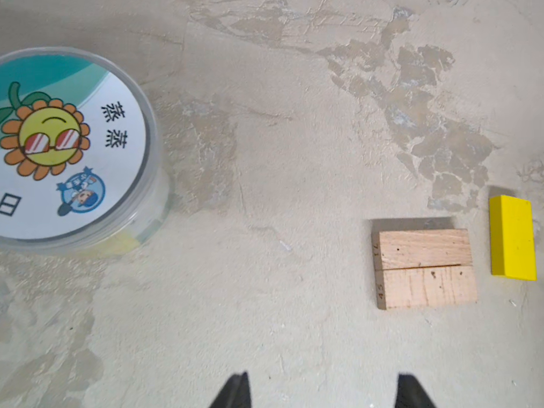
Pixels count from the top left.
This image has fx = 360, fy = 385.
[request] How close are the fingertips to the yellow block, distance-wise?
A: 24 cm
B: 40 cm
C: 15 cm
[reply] A
